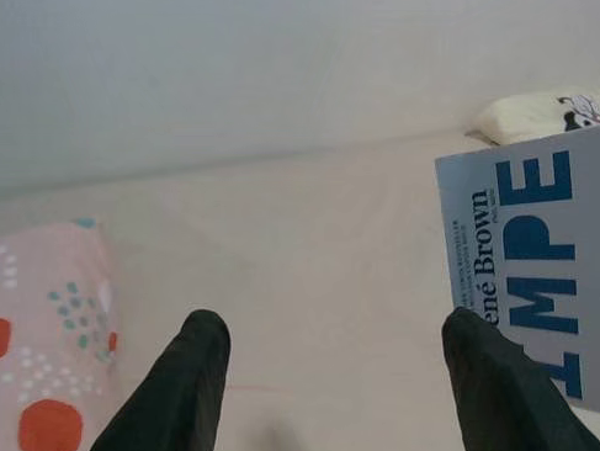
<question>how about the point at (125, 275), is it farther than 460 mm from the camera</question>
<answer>Yes</answer>
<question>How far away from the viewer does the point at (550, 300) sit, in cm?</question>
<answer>26.2 cm</answer>
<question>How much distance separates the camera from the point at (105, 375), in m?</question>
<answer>0.500 m</answer>
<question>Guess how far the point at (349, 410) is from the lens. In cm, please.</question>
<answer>52.7 cm</answer>
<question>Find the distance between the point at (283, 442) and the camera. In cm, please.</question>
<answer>49.2 cm</answer>
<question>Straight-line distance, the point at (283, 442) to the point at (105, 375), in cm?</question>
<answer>19.4 cm</answer>
